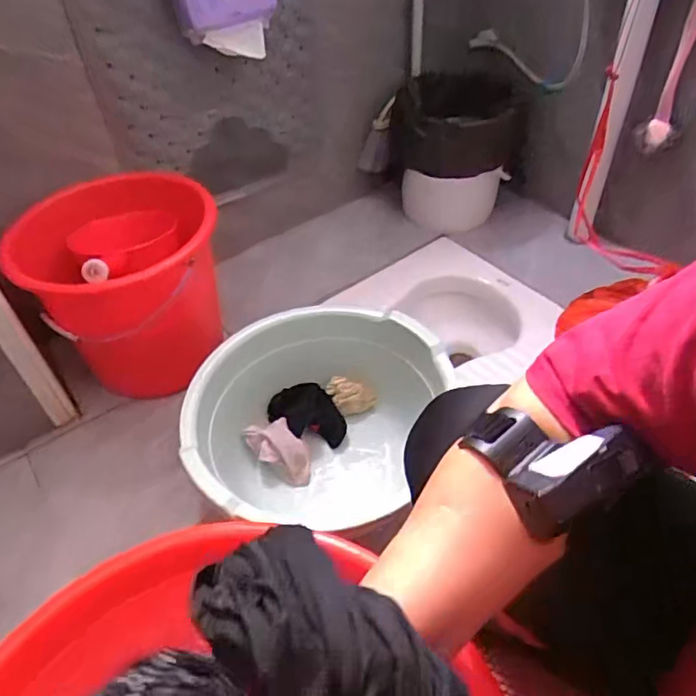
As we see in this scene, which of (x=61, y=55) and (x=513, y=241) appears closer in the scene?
(x=61, y=55)

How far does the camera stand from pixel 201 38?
91.5 centimetres

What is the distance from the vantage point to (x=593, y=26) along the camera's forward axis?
1034mm

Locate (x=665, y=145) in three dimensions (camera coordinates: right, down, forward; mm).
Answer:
(571, -364, 1002)

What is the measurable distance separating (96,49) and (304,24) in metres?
0.399

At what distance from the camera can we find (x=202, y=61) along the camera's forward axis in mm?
944

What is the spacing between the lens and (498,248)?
1285 mm

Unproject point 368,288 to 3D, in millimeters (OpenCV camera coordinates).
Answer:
(43, -125, 1182)

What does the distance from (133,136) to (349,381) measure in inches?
23.53

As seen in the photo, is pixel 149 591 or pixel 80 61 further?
pixel 80 61

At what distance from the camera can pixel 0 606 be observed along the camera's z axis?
78.7cm

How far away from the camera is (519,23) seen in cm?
112.8

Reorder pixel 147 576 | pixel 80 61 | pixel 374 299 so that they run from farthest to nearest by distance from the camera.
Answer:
1. pixel 374 299
2. pixel 80 61
3. pixel 147 576

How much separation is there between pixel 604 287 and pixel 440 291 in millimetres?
319

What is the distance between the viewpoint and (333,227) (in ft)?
3.900

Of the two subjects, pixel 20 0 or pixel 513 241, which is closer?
pixel 20 0

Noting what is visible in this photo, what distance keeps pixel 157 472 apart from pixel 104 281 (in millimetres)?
317

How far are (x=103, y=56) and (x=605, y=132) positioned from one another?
2.848ft

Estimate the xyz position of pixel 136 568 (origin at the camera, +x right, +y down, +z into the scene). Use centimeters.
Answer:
(-23.1, 24.1, 60.9)

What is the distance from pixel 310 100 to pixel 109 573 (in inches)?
38.71

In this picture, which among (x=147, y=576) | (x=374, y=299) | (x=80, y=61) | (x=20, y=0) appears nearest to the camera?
(x=147, y=576)

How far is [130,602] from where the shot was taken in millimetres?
604

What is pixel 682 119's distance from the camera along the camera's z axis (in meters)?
0.974
